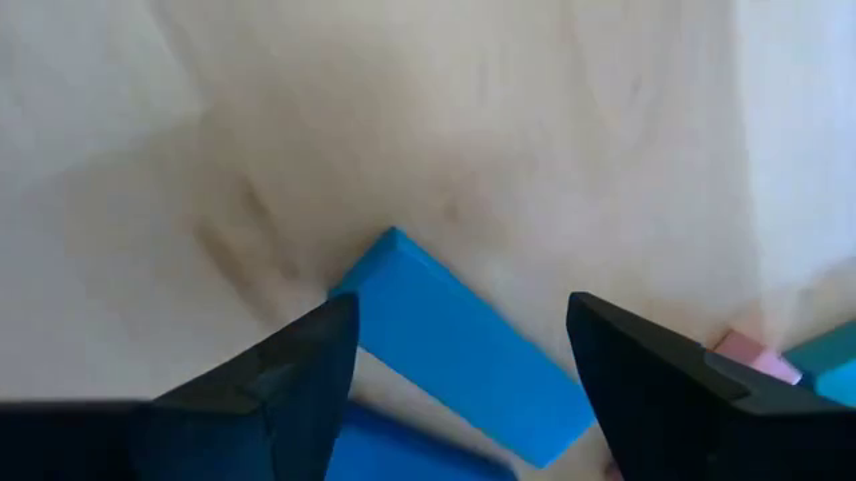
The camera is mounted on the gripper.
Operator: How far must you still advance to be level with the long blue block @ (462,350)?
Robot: 0.010 meters.
